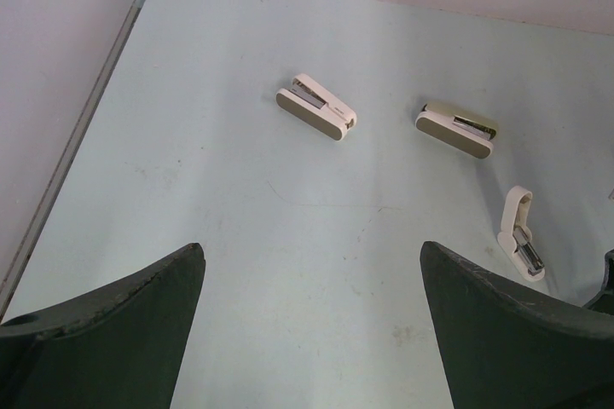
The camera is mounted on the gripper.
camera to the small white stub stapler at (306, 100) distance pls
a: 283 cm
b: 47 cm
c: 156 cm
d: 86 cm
b
